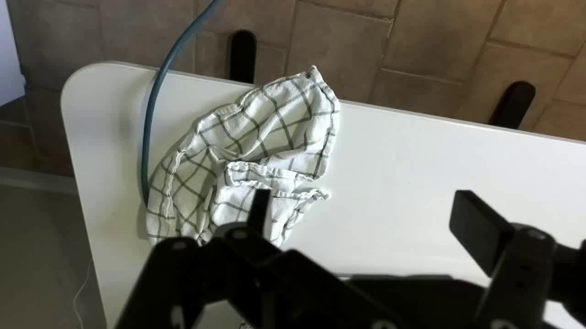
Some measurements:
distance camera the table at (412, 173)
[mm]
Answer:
478 millimetres
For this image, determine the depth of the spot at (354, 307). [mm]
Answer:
74 millimetres
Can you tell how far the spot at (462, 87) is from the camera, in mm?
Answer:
1226 millimetres
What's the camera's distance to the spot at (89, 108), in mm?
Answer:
458 millimetres
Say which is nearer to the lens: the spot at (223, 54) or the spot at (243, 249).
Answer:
the spot at (243, 249)
